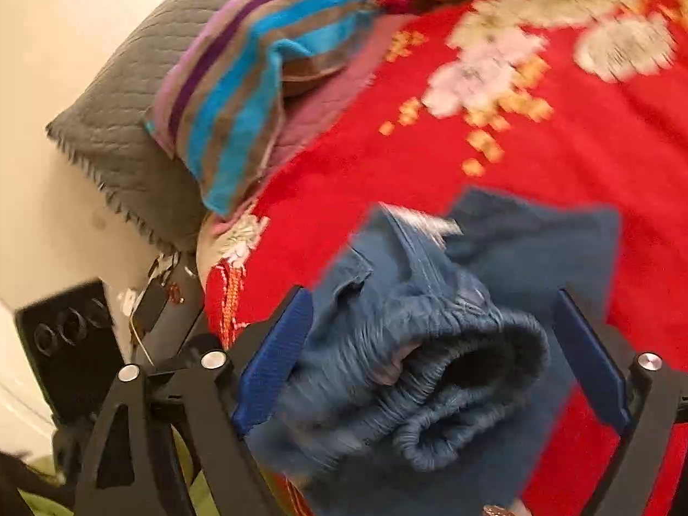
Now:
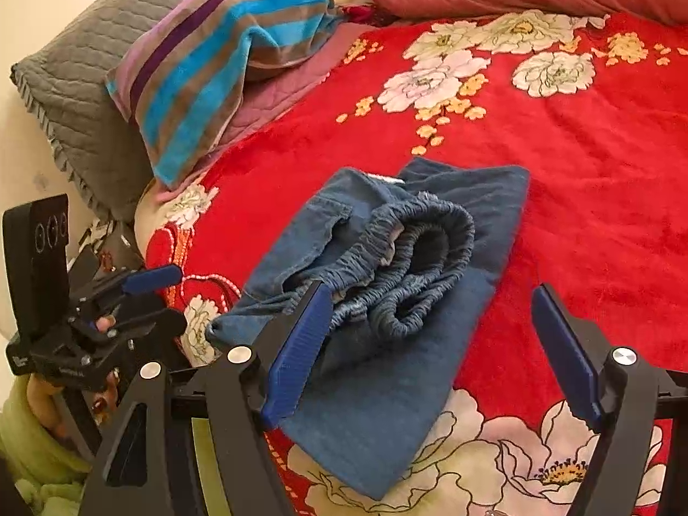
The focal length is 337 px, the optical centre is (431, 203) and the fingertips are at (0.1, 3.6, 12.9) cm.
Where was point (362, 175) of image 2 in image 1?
[394, 222]
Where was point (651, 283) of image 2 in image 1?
out of view
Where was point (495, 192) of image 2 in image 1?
[577, 251]
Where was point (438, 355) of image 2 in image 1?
[500, 469]
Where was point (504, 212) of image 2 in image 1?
[589, 278]
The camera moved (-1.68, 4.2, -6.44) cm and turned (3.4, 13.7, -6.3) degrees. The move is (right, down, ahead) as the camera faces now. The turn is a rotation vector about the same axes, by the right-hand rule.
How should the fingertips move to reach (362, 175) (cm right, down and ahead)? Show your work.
Match in image 1: (394, 222)
Lens distortion: small
With the camera's turn undone = (394, 222) rotated by (-3.4, -13.7, 6.3) degrees = (305, 235)
Shift in y = 235 - 175 = 60 px
Pixels from centre = 235 - 203 = 32 px
Depth = (focal length × move down - pixels from centre × move ahead) / shift = (337 × 4.2 - 32 × (-6.44)) / 60 = (1415.4 - (-206.08)) / 60 = 1621.48 / 60 = 27.0 cm
Right of the camera = (x - centre x) × depth / focal length = (362 - 431) × 27.0 / 337 = -5.5 cm
Down from the camera = (y - centre y) × depth / focal length = (175 - 203) × 27.0 / 337 = -2.2 cm
Offset = (right, down, depth) - fingertips = (-5.5, -2.2, 27.0) - (0.1, 3.6, 12.9) = (-5.6, -5.8, 14.1) cm
Is that point where the fingertips would close? no
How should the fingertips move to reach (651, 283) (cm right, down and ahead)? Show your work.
Match in image 1: out of view, so can't triangulate
Estimated depth ≈ 16.9 cm
Right of the camera ≈ 13.4 cm
Down from the camera ≈ 4.9 cm
Offset = (right, down, depth) - fingertips = (13.4, 4.9, 16.9) - (0.1, 3.6, 12.9) = (13.3, 1.3, 4.0) cm
Is that point where the fingertips would close? no
